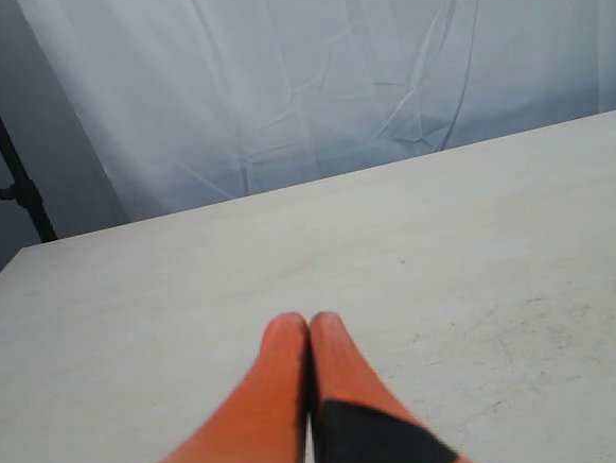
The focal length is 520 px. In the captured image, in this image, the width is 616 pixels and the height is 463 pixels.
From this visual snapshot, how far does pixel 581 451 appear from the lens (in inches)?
11.63

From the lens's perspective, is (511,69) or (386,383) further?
(511,69)

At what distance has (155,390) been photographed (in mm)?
418

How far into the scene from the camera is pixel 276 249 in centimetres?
56.2

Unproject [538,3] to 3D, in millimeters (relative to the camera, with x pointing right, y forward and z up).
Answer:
(289, 658, 286)

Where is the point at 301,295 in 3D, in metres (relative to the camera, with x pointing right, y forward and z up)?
(-0.006, 0.478, -0.058)

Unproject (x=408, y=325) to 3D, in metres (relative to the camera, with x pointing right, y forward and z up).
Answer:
(0.079, 0.412, -0.073)

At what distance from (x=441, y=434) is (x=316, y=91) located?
495mm

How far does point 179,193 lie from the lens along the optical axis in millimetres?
774

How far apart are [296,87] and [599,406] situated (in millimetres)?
519

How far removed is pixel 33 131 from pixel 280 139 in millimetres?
348

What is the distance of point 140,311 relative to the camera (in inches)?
20.56

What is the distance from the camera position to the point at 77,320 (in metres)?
0.54

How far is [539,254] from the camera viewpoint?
0.45 metres

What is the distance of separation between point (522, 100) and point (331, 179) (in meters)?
0.29

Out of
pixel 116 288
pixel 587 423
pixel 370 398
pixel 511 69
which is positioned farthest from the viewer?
pixel 511 69

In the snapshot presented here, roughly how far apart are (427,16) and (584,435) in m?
0.53

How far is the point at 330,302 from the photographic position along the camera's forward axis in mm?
460

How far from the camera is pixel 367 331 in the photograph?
0.42 meters

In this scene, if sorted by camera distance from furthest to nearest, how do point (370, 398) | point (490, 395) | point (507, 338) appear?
point (507, 338) → point (490, 395) → point (370, 398)

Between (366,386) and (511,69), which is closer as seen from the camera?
(366,386)

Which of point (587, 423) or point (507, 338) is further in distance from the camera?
point (507, 338)
